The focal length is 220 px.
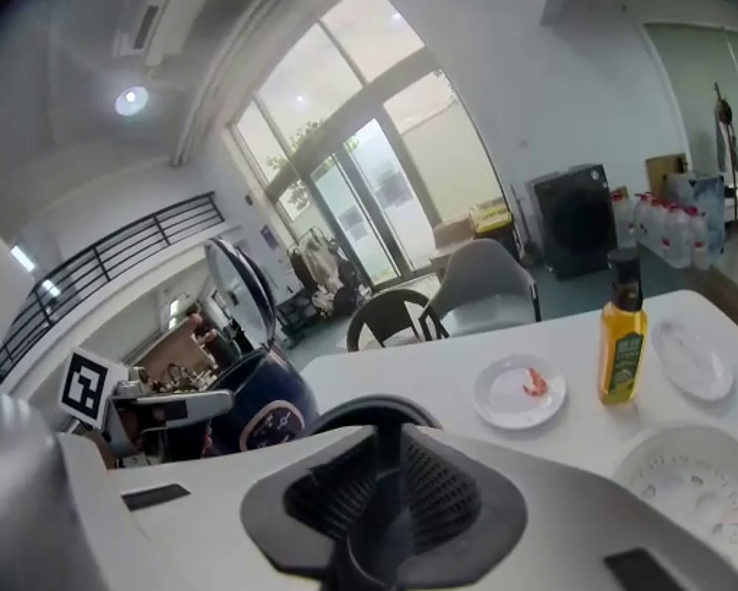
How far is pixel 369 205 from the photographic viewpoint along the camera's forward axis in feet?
12.05

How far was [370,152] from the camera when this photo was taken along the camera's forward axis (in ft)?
10.54

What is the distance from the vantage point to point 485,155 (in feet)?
8.14

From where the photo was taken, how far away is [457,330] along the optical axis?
3.557 ft

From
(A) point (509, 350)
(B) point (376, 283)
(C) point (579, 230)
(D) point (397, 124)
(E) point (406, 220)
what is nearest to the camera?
(A) point (509, 350)

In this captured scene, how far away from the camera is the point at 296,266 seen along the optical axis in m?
4.36

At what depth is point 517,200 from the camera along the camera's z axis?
216.8cm

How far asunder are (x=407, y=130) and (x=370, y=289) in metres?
2.86

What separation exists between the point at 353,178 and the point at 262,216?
7.423ft

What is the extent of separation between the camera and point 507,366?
352mm

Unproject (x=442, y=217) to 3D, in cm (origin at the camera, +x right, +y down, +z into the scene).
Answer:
(110.9, -121.7, 320.0)

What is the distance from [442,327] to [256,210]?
4.89 metres

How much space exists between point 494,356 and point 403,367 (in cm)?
22.7

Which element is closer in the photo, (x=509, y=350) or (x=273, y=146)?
(x=509, y=350)

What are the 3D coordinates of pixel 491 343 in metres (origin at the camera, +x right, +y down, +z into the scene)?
(0.273, 0.103, 0.437)

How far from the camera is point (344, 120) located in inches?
120.36

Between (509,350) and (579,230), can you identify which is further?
(579,230)

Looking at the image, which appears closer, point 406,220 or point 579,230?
point 579,230

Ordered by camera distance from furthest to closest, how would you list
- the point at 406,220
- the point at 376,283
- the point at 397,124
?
1. the point at 376,283
2. the point at 406,220
3. the point at 397,124

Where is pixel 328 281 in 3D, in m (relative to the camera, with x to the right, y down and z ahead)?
(-0.775, -0.281, 4.210)

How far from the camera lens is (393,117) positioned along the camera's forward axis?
2783mm

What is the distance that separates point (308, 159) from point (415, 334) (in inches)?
149.81

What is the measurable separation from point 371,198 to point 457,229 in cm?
163.6
